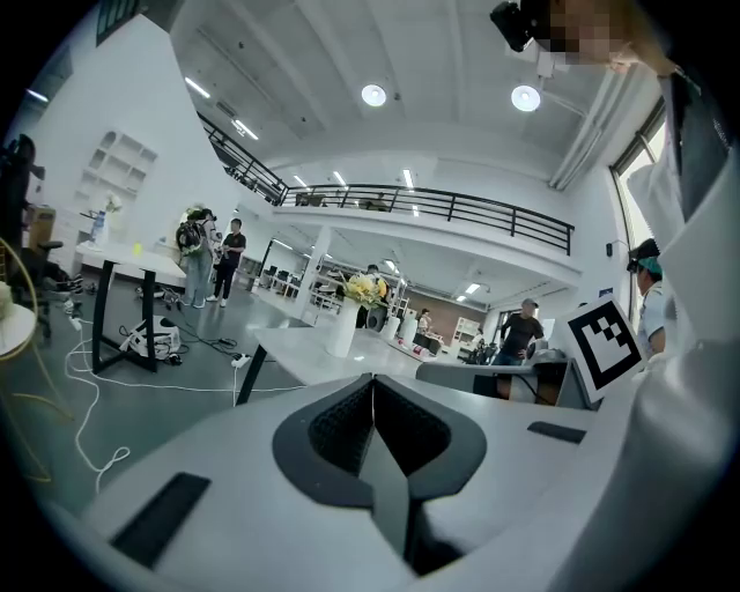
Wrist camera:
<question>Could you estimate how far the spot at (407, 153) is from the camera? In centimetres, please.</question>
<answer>around 385.6 cm</answer>
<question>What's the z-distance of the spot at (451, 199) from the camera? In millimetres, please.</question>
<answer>around 3359 mm</answer>
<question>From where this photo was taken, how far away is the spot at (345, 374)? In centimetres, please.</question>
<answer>around 53.5 cm</answer>
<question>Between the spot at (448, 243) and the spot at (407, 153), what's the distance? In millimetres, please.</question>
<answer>around 2907 mm</answer>
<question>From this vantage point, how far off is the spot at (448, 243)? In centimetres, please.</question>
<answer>around 306.8 cm</answer>
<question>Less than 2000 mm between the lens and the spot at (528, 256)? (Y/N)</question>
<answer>N</answer>
